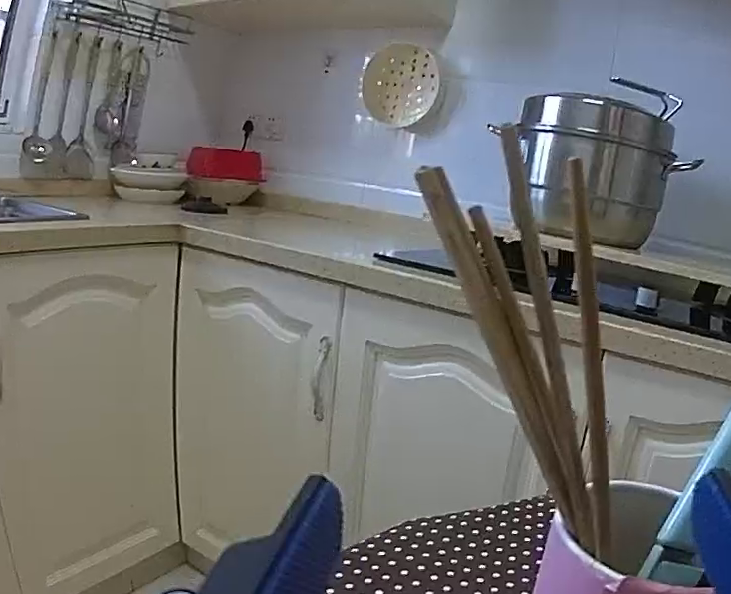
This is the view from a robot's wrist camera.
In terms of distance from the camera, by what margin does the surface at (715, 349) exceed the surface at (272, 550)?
56.3 cm
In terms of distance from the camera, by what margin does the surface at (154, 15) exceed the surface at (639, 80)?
35.9 cm
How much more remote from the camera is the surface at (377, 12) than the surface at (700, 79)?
29.6 cm
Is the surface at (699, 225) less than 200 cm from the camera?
Yes
